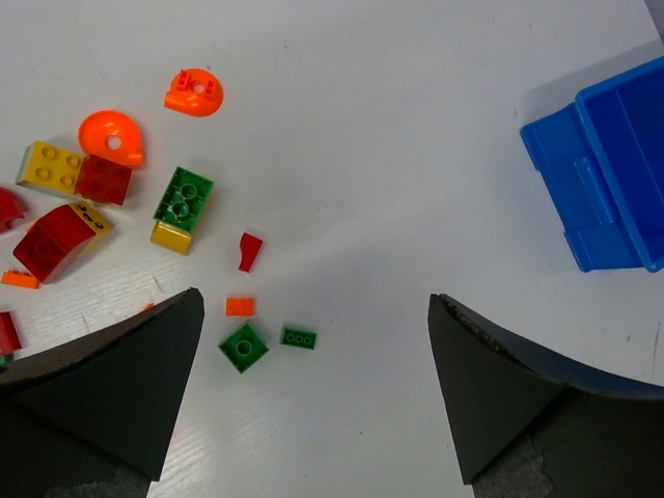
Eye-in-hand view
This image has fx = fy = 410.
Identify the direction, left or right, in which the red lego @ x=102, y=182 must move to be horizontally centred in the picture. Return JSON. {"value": "right"}
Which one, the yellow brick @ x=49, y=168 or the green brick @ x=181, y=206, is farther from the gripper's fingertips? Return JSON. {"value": "yellow brick"}
